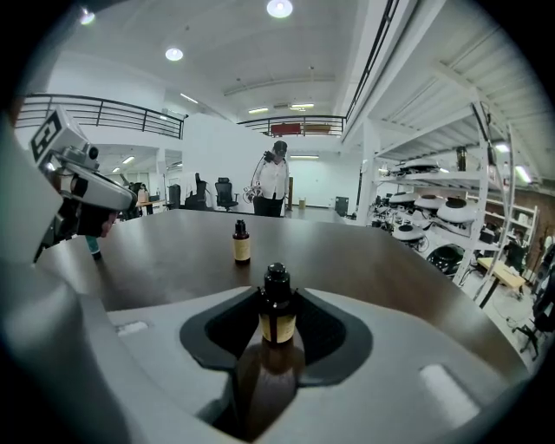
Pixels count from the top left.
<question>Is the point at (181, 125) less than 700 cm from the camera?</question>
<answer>Yep</answer>
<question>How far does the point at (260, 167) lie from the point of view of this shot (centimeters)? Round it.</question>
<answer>Around 159 cm.</answer>
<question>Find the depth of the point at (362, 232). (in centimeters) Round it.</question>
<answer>Somewhere near 43 cm.</answer>
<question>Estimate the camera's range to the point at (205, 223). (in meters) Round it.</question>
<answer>Somewhere near 0.47 m.</answer>
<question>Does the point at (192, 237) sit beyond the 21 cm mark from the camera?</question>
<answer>Yep</answer>
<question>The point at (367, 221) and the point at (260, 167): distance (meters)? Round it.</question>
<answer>I'd say 2.03 m.</answer>
